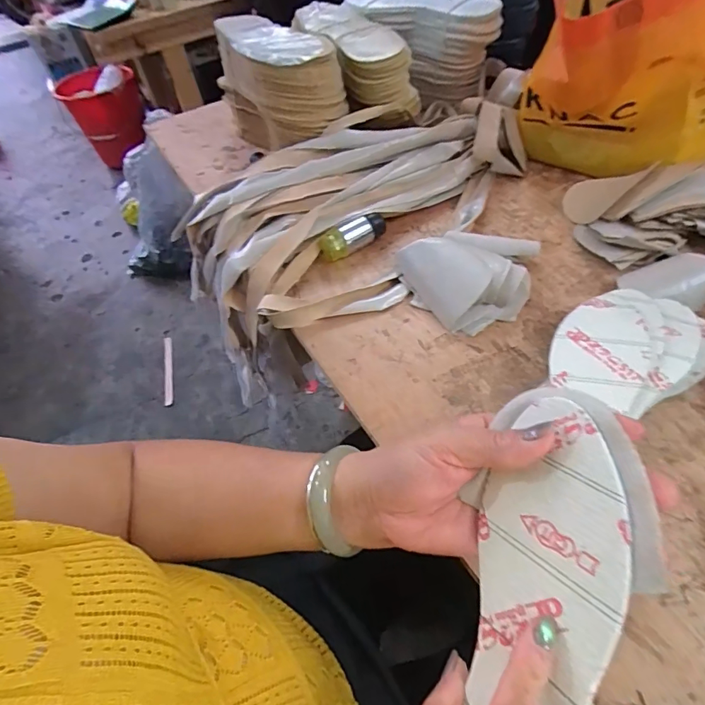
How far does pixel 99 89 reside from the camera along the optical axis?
2026mm

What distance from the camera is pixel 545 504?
0.736ft

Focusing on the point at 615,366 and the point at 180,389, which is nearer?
the point at 615,366

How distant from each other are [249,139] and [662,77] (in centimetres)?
55.9

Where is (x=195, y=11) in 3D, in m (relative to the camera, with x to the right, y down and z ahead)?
(-0.478, -1.041, 1.363)

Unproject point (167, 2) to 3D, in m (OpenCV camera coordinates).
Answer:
(-0.575, -1.091, 1.395)

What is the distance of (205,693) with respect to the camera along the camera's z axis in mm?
240

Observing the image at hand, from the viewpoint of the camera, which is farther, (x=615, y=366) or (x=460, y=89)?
(x=460, y=89)

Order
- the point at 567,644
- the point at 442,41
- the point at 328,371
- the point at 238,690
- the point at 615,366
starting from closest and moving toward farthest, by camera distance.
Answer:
1. the point at 567,644
2. the point at 238,690
3. the point at 615,366
4. the point at 328,371
5. the point at 442,41

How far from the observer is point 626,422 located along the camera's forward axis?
0.212 meters

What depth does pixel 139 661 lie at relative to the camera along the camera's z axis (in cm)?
20.5

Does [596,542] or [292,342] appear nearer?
[596,542]

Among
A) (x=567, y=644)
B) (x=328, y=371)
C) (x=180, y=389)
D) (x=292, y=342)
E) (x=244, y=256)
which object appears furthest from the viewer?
(x=180, y=389)

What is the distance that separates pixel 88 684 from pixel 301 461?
0.160m

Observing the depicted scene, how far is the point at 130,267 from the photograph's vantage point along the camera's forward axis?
166.5 cm

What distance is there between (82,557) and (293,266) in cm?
36.2

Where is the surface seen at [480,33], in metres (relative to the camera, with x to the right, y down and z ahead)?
(0.185, -0.461, 0.633)

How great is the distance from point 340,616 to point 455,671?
0.602ft

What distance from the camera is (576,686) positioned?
0.196 m

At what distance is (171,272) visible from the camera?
159.1 centimetres

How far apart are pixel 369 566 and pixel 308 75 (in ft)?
1.800

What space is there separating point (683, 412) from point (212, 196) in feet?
1.839

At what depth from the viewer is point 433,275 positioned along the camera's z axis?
0.460 metres
